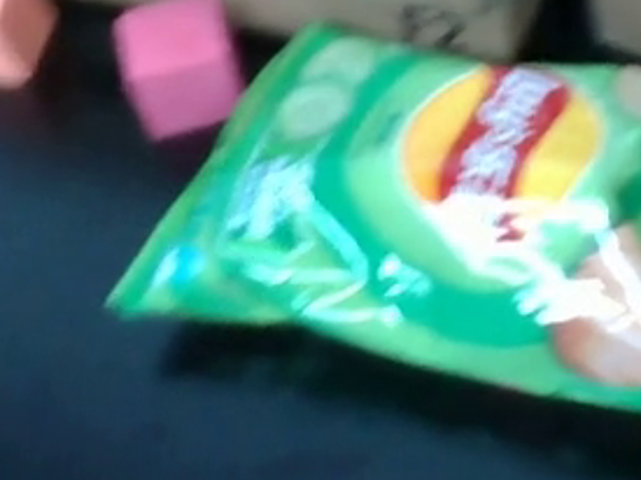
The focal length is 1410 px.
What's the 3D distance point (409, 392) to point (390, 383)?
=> 7mm or so.
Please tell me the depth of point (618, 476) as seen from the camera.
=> About 433mm from the camera.
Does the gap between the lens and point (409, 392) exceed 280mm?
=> Yes.
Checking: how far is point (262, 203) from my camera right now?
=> 454mm.
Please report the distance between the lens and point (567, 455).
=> Roughly 440mm from the viewpoint.
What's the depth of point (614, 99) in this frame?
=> Somewhere near 431mm.
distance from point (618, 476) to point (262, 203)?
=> They're about 141mm apart.
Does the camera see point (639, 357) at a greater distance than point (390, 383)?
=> No.
